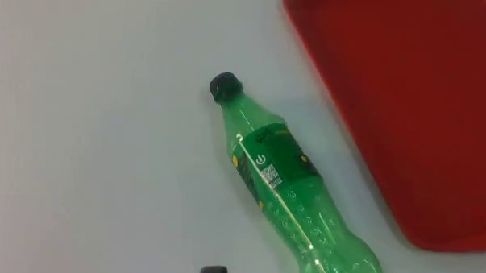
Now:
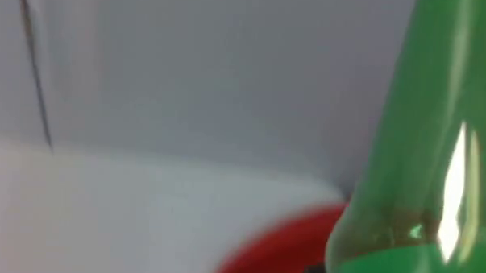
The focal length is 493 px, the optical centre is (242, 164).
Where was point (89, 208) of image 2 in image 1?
out of view
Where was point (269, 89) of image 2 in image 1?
out of view
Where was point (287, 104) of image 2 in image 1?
out of view
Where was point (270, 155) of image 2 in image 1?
out of view
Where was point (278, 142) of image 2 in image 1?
out of view
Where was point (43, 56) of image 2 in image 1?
out of view
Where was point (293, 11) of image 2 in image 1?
out of view
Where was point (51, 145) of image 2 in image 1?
out of view
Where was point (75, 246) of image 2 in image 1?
out of view
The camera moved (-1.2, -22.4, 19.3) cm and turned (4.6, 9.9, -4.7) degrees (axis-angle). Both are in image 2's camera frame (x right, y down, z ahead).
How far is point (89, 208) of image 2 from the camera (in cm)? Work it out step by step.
Match in image 1: out of view, so can't triangulate
Depth ≈ 41.1 cm
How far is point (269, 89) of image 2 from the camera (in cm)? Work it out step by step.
Match in image 1: out of view, so can't triangulate
Depth ≈ 40.0 cm
